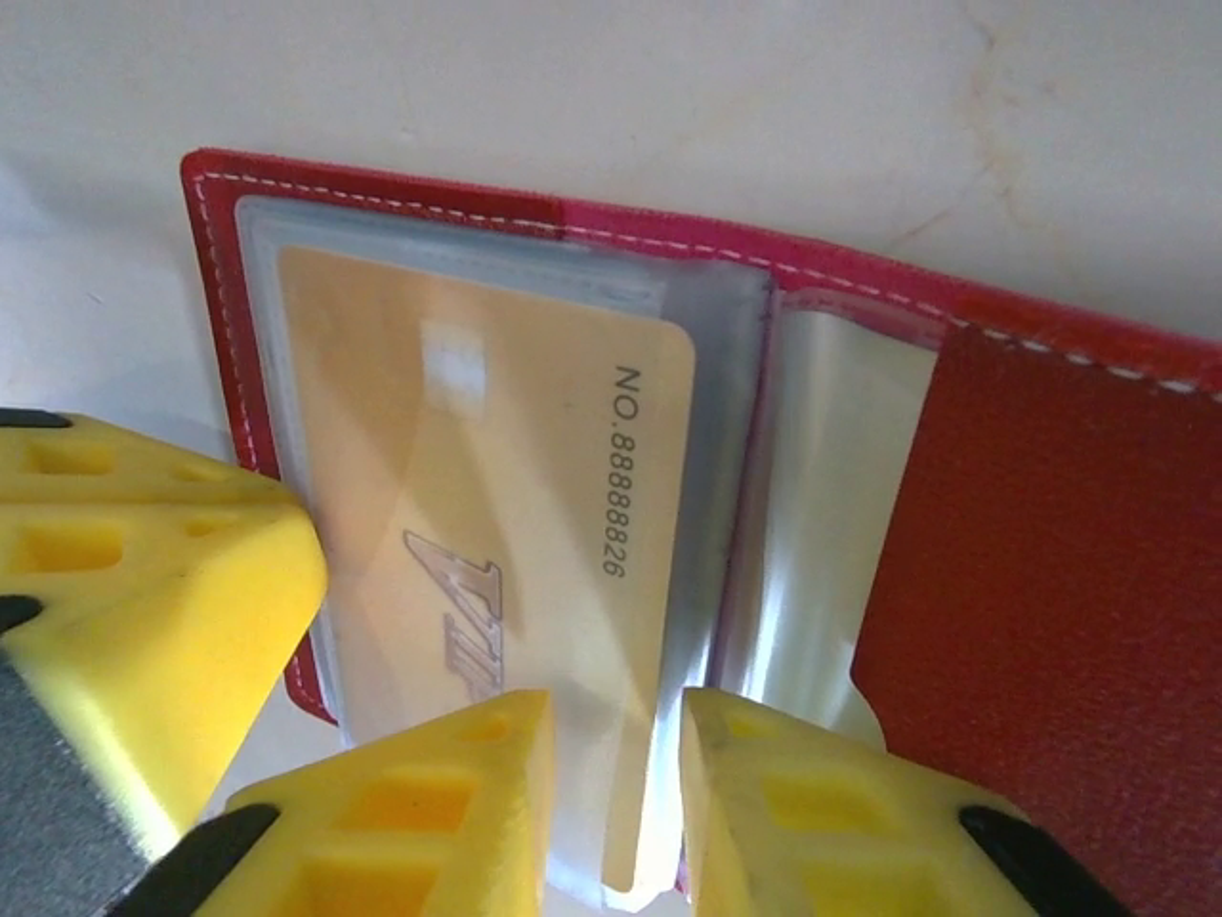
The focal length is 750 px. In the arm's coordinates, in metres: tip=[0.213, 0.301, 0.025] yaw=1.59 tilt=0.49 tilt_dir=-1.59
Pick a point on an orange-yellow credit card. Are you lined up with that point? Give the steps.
Orange-yellow credit card: at (480, 480)
Spot straight below the gripper: (618, 726)
Offset right in the picture ≈ -0.018 m
Offset up in the picture ≈ 0.031 m
Picture right, in the arm's axes = (cos(yaw), sin(yaw)) = (cos(1.59), sin(1.59)) = (-0.019, 1.000)
Picture up, in the arm's axes = (-sin(yaw), cos(yaw)) = (-1.000, -0.019)
Move = offset right · picture right + offset up · picture up = -0.018 · (-0.019, 1.000) + 0.031 · (-1.000, -0.019) = (-0.031, -0.019) m
Goal = tip + move = (0.213, 0.301) + (-0.031, -0.019) = (0.182, 0.282) m
Distance to move = √((-0.031)² + (-0.019)²) = 0.036 m
Lined up (within 0.02 m)? 0.036 ≥ 0.02, so no
